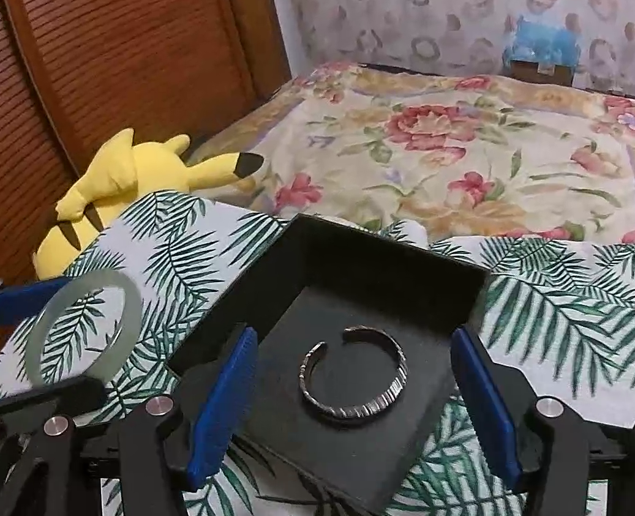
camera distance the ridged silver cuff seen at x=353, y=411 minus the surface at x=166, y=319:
-0.09 metres
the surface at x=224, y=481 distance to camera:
0.19 metres
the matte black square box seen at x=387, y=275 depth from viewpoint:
0.22 metres
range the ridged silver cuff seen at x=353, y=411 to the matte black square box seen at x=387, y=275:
0.08 metres
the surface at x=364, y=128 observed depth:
1.03 metres
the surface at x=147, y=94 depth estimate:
0.95 metres
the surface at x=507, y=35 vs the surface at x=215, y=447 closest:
the surface at x=215, y=447
